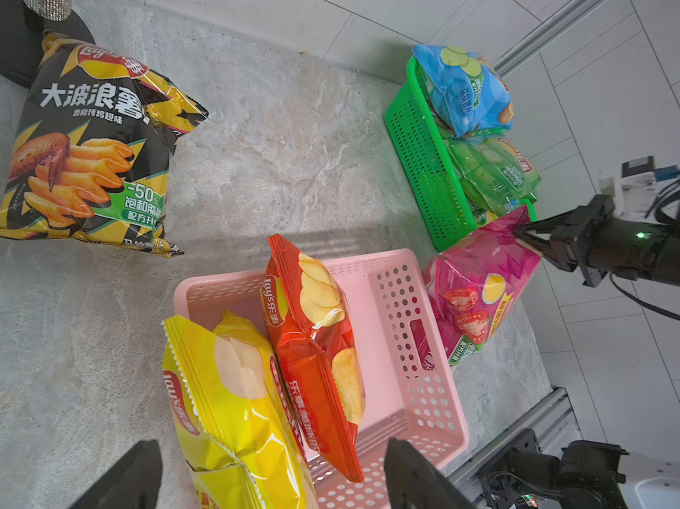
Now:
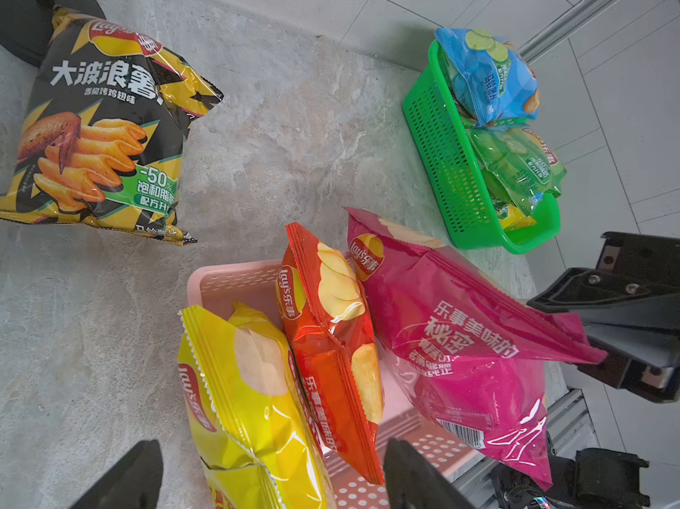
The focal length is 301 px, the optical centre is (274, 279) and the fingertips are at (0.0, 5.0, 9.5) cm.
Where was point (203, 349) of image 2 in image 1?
[185, 356]
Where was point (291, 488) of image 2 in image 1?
[270, 486]
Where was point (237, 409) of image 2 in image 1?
[218, 412]
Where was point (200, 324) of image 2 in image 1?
[182, 333]
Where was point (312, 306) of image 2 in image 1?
[294, 313]
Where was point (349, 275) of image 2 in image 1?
[329, 283]
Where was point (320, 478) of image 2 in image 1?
[299, 477]
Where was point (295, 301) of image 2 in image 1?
[278, 309]
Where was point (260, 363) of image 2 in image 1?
[239, 368]
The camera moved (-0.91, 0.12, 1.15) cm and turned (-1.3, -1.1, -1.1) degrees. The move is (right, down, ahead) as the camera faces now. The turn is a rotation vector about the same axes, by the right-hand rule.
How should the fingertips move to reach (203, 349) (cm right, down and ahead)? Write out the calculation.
Same point in image 1: (185, 356)
Lens distortion: small, but non-square pixels can throw off triangulation
Estimated depth: about 14.8 cm
Right of the camera: about -3.5 cm
Down from the camera: about 3.2 cm
From the fingertips = (right, down, depth) - fingertips = (-3.5, 3.2, 14.8) - (0.0, 5.0, 9.5) = (-3.5, -1.8, 5.3) cm
Between the fingers? no
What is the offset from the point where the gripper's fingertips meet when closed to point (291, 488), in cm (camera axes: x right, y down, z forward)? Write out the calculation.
Same point in image 1: (270, 486)
Lens distortion: small
Corrected for the turn = (270, 486) rotated by (1.3, 1.1, 1.1) degrees = (272, 476)
Disparity in x = 272 - 291 = -19 px
Pixels from centre = 272 - 274 = -2 px
Depth = (focal length * move right - pixels from centre * move ahead) / disparity = (301 * (-0.91) - (-2) * 1.15) / (-19) = (-273.91 - (-2.3)) / (-19) = -271.61 / (-19) = 14.3 cm
Right of the camera: about 0.8 cm
Down from the camera: about 9.3 cm
From the fingertips = (right, down, depth) - fingertips = (0.8, 9.3, 14.3) - (0.0, 5.0, 9.5) = (0.8, 4.3, 4.8) cm
Between the fingers? no
